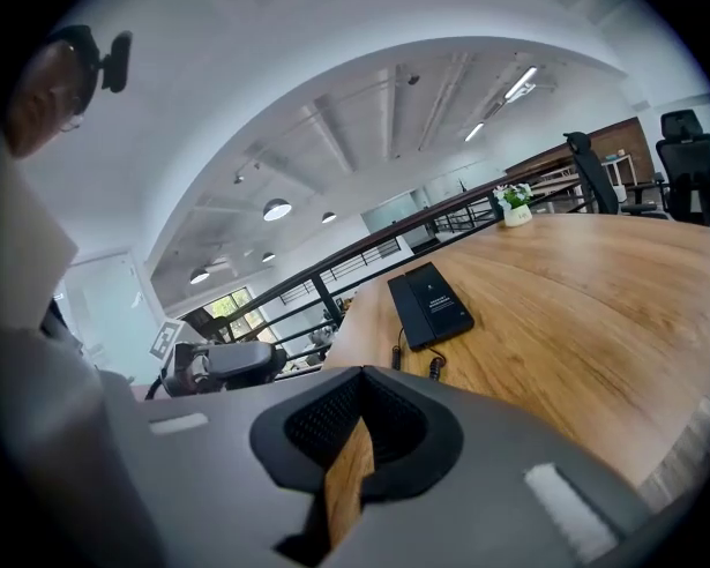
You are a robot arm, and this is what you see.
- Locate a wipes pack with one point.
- I can't tell, because I don't see any wipes pack.
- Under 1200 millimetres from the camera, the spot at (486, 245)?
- yes
